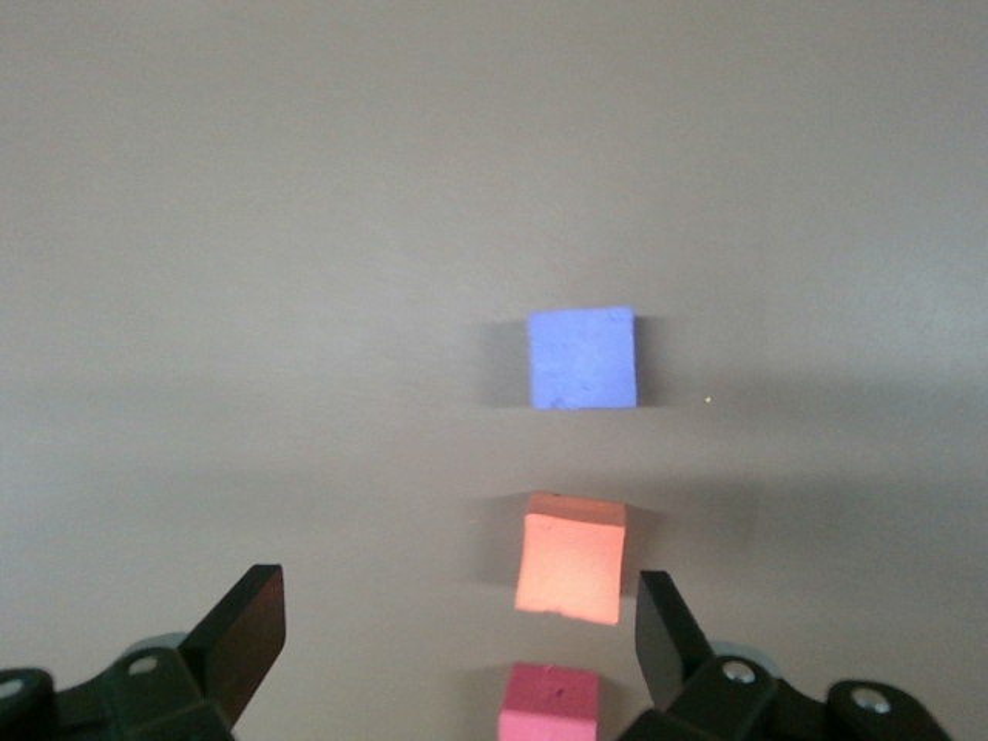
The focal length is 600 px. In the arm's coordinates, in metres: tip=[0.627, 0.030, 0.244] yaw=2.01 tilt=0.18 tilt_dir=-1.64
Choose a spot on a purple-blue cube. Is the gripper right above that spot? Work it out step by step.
Purple-blue cube: at (581, 348)
Going straight down, the gripper lands at: (544, 465)
Offset right in the picture ≈ 0.028 m
Offset up in the picture ≈ 0.079 m
Picture right, in the arm's axes = (cos(yaw), sin(yaw)) = (cos(2.01), sin(2.01)) = (-0.425, 0.905)
Picture up, in the arm's axes = (-sin(yaw), cos(yaw)) = (-0.905, -0.425)
Move = offset right · picture right + offset up · picture up = 0.028 · (-0.425, 0.905) + 0.079 · (-0.905, -0.425) = (-0.083, -0.008) m
New position = tip + move = (0.627, 0.030) + (-0.083, -0.008) = (0.544, 0.022) m
Distance to move = √((-0.083)² + (-0.008)²) = 0.083 m
Lined up (within 0.02 m)? 0.083 ≥ 0.02, so no
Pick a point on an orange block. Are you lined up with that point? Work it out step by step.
Orange block: at (575, 536)
Going straight down, the gripper lands at: (544, 465)
Offset right in the picture ≈ 0.022 m
Offset up in the picture ≈ -0.035 m
Picture right, in the arm's axes = (cos(yaw), sin(yaw)) = (cos(2.01), sin(2.01)) = (-0.425, 0.905)
Picture up, in the arm's axes = (-sin(yaw), cos(yaw)) = (-0.905, -0.425)
Move = offset right · picture right + offset up · picture up = 0.022 · (-0.425, 0.905) + (-0.035) · (-0.905, -0.425) = (0.022, 0.035) m
New position = tip + move = (0.627, 0.030) + (0.022, 0.035) = (0.649, 0.065) m
Distance to move = √(0.022² + 0.035²) = 0.041 m
Lined up (within 0.02 m)? 0.041 ≥ 0.02, so no
